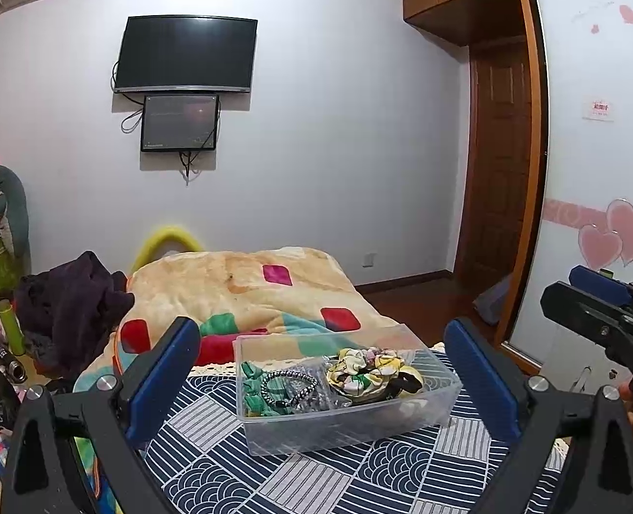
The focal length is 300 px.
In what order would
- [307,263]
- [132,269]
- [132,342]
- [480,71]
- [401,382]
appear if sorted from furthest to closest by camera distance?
[480,71] > [132,269] > [307,263] > [132,342] > [401,382]

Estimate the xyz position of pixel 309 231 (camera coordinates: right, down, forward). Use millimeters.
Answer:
(-40, -156, 1814)

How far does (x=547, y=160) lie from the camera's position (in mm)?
1019

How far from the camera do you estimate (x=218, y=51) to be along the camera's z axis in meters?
1.20

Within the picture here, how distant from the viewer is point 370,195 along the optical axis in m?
1.92

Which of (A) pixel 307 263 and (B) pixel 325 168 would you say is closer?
(A) pixel 307 263

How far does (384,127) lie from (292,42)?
0.80 metres

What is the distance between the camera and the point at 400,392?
30.0 centimetres

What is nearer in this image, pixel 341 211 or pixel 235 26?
pixel 235 26

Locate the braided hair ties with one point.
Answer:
(286, 383)

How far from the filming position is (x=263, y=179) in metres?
1.60

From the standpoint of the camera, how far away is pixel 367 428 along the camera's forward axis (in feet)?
0.96

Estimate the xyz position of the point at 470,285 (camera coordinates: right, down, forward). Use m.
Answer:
(1.248, 0.251, 2.213)

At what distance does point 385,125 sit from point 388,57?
0.49m

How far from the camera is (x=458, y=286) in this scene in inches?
89.31

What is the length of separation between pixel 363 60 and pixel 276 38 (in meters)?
0.58

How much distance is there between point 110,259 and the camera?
1.36m

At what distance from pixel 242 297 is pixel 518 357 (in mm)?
1361
